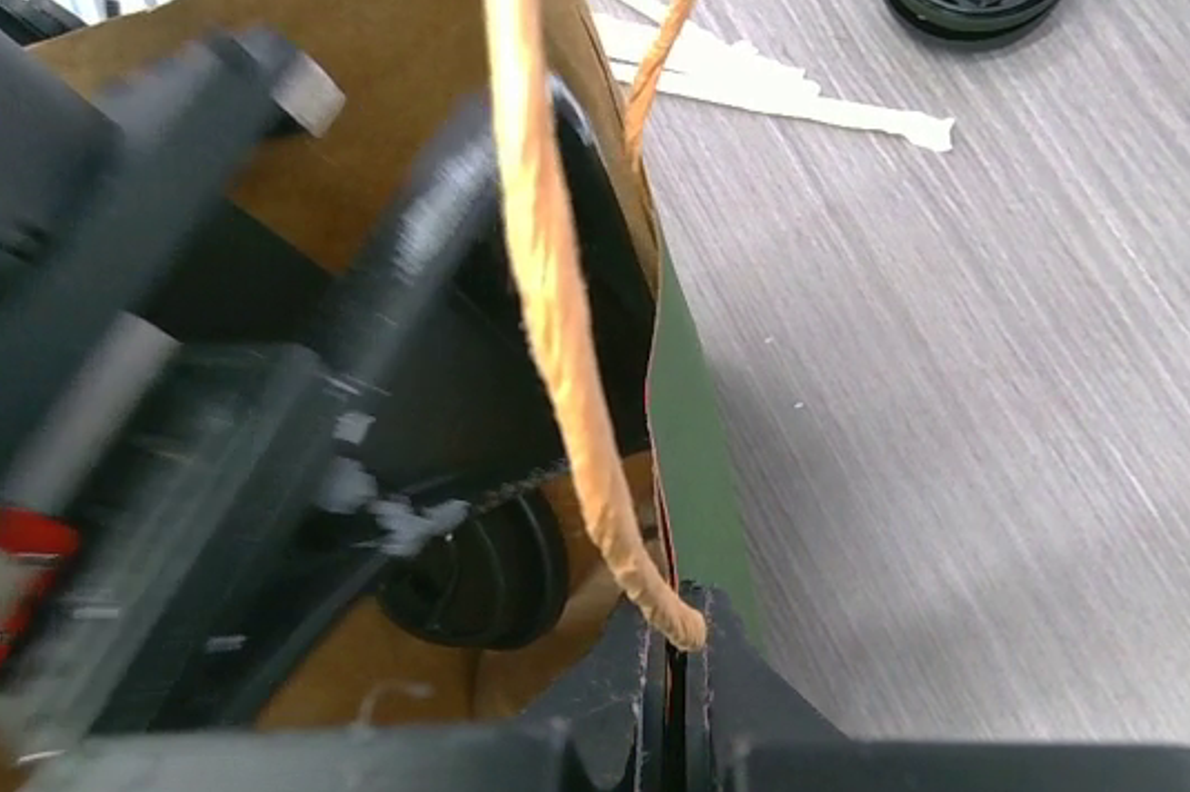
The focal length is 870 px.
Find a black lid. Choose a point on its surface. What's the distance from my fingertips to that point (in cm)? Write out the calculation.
Where the fingertips would meet: pixel (683, 607), depth ~ 14.9 cm
Black lid: pixel (966, 7), depth ~ 38.6 cm
Ahead = object depth - fingertip depth = 38.6 - 14.9 = 23.7 cm
Right of the fingertips ~ 12.2 cm
Down from the fingertips ~ -23.9 cm
Total distance = sqrt(ahead**2 + right**2 + down**2) = sqrt(23.7**2 + 12.2**2 + (-23.9)**2) = 35.8 cm
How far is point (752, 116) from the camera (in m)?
0.424
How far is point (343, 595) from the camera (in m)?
0.109
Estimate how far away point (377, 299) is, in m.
0.108
